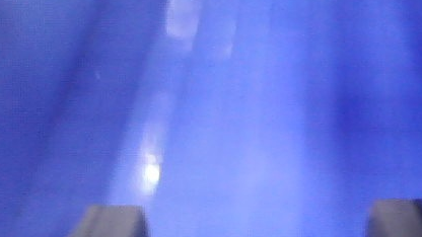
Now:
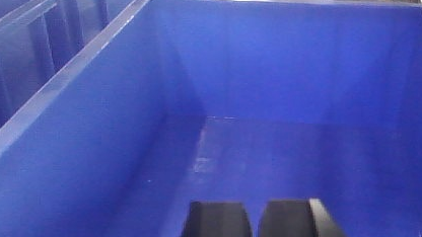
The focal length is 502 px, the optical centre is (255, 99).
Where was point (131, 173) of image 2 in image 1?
[68, 71]
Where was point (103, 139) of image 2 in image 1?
[3, 37]
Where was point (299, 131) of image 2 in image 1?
out of view
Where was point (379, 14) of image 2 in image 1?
out of view
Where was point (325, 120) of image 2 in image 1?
out of view
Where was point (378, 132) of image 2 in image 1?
out of view
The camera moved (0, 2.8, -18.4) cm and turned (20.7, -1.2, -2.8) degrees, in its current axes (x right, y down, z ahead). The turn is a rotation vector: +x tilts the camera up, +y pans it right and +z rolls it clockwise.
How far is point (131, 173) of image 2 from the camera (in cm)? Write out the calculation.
Same point in image 1: (68, 71)
Lens distortion: small
Corrected for the turn = (68, 71) rotated by (-20.7, 1.2, 2.8) degrees = (69, 247)
Shift in y = 247 - 173 = 74 px
Pixels from centre = 247 - 99 = 148 px
Depth = (focal length × move down - pixels from centre × move ahead) / shift = (502 × 2.8 - 148 × (-18.4)) / 74 = (1405.6 - (-2723.2)) / 74 = 4128.8 / 74 = 55.8 cm
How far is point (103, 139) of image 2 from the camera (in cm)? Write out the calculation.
Same point in image 1: (3, 37)
Lens distortion: small
Corrected for the turn = (3, 37) rotated by (-20.7, 1.2, 2.8) degrees = (11, 208)
Shift in x = 11 - 103 = -92 px
Pixels from centre = 11 - 255 = -244 px
Depth = (focal length × move right - pixels from centre × move ahead) / shift = (502 × 0 - (-244) × (-18.4)) / (-92) = (0 - 4489.6) / (-92) = -4489.6 / (-92) = 48.8 cm
